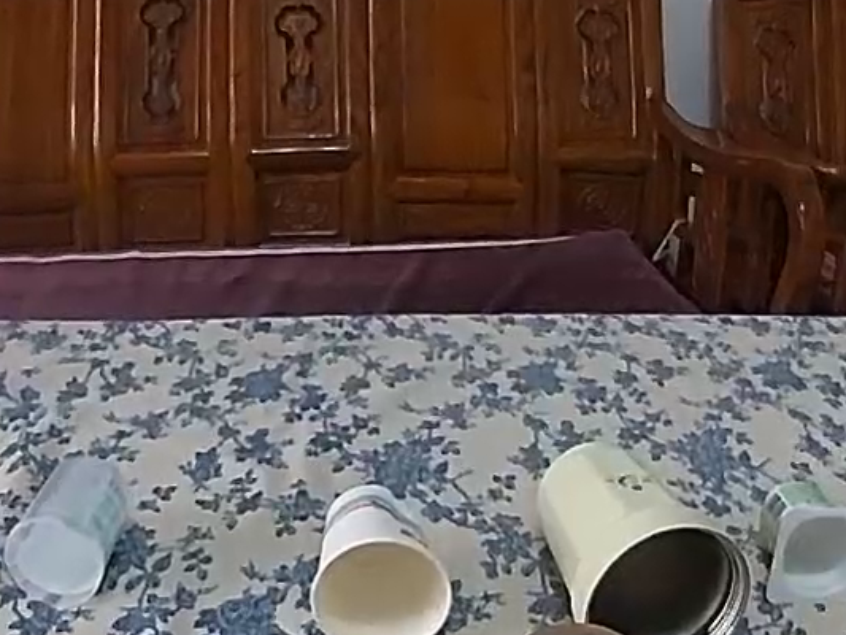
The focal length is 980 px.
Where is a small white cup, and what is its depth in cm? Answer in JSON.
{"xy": [376, 592], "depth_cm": 50.0}
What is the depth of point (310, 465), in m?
0.688
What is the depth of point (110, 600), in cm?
54.6
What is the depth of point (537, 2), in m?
1.482
